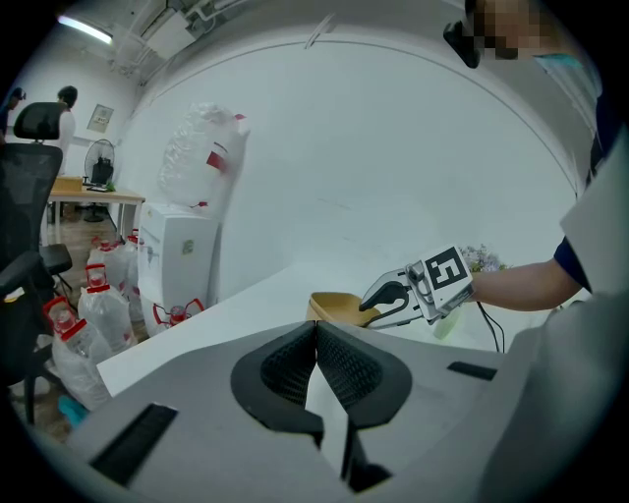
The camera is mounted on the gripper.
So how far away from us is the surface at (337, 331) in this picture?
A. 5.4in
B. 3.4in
B
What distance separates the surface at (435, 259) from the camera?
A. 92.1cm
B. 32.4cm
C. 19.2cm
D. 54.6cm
C
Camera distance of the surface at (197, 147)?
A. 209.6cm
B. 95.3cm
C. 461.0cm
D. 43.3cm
D
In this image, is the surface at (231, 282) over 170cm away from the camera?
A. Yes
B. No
B
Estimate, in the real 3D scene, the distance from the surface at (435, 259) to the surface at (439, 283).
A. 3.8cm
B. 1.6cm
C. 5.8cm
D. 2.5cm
A
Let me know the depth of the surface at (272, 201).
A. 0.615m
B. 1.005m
A
